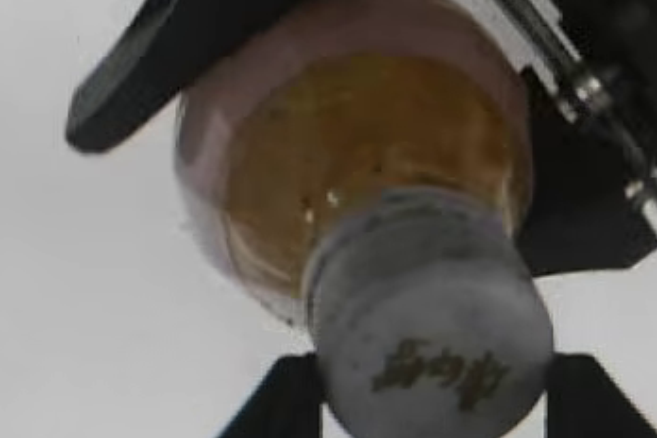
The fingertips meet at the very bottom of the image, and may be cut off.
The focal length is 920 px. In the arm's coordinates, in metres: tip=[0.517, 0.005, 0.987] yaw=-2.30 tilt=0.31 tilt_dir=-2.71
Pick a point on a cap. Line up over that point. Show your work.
Cap: pixel (433, 350)
Where the gripper would land: (437, 427)
Error right in the image ~ -0.003 m
Error up in the image ~ 0.018 m
Image right, in the arm's axes = (cos(yaw), sin(yaw)) = (cos(-2.30), sin(-2.30)) = (-0.666, -0.746)
Image up, in the arm's axes = (-sin(yaw), cos(yaw)) = (0.746, -0.666)
Move = error right * image right + error up * image up = -0.003 * (-0.666, -0.746) + 0.018 * (0.746, -0.666) = (0.015, -0.010) m
New position = tip + move = (0.517, 0.005) + (0.015, -0.010) = (0.532, -0.005) m
Distance to move = sqrt(0.015**2 + (-0.010)**2) = 0.018 m
Already lined up (within 0.02 m)? 0.018 < 0.02, so yes
